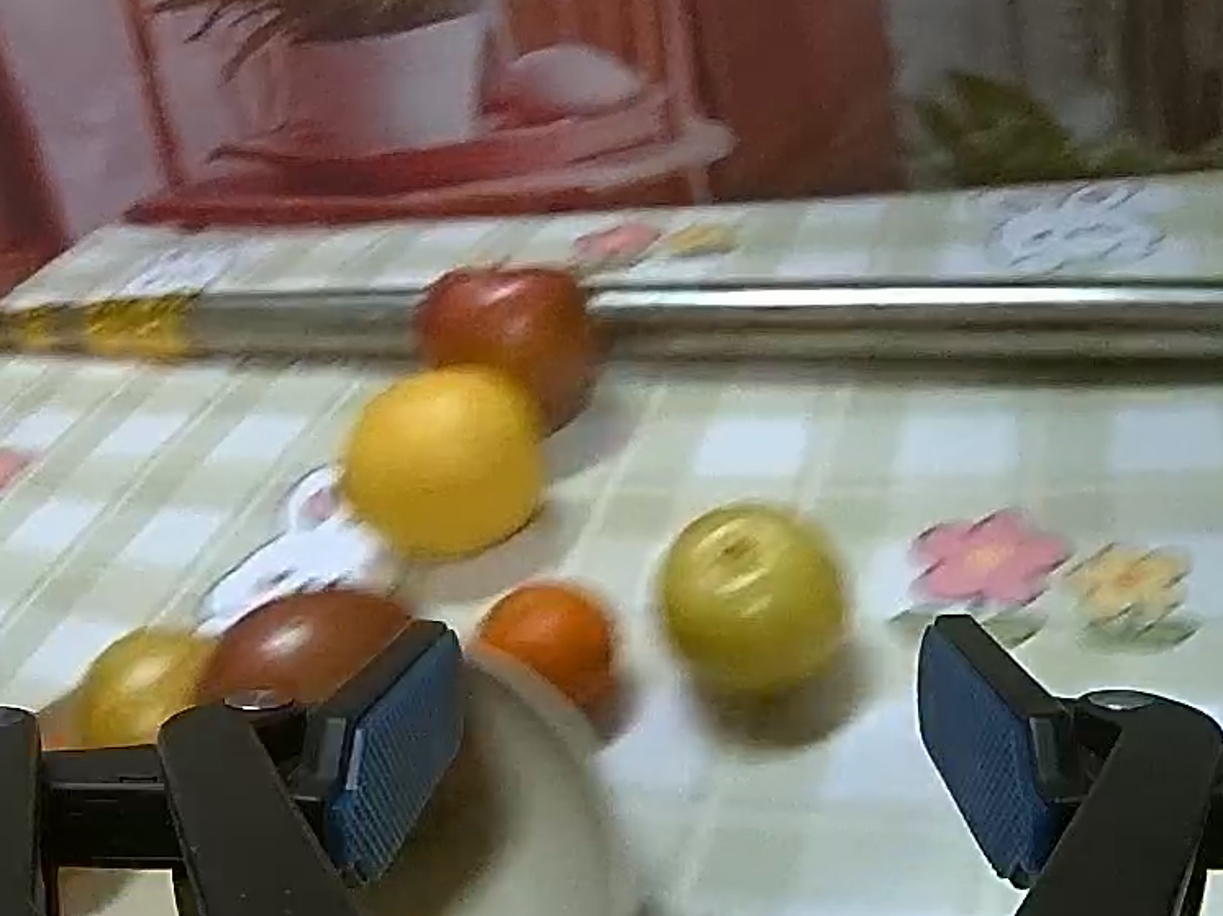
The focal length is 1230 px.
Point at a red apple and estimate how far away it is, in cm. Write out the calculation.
Position in the image: (523, 323)
Opposite edges: (432, 282), (597, 371)
Size in the image = √((597 - 432)² + (371 - 282)²) = 187 px
Actual size ≈ 6.3 cm
Depth = focal length · actual size / size in the image = 1230 · 6.3 / 187 = 41.4 cm
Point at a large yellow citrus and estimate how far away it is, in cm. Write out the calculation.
Position in the image: (441, 449)
Opposite edges: (343, 462), (540, 462)
Size in the image = 540 - 343 = 197 px
Actual size ≈ 5.9 cm
Depth = focal length · actual size / size in the image = 1230 · 5.9 / 197 = 36.8 cm
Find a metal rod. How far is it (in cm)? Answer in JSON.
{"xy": [687, 323], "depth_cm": 43.5}
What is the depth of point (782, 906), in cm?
24.2
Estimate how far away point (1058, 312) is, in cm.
38.6
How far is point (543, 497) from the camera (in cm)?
39.1
